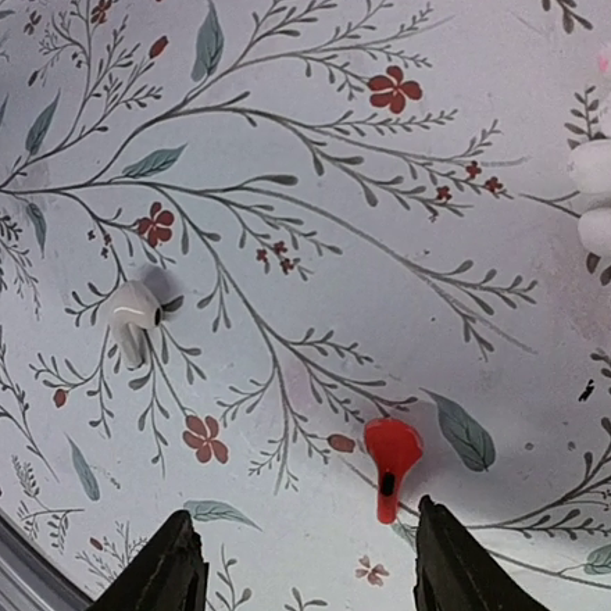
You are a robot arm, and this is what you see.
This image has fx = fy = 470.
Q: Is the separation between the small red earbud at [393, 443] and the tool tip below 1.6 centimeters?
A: no
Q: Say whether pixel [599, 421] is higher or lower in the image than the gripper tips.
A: In the image, pixel [599, 421] appears higher than the gripper tips.
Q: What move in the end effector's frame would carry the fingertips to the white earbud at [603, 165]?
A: Shift 0.065 meters to the right, 0.074 meters up and 0.028 meters forward.
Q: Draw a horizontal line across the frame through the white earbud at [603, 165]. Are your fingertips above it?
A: No.
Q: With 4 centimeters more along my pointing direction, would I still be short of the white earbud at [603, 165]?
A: no
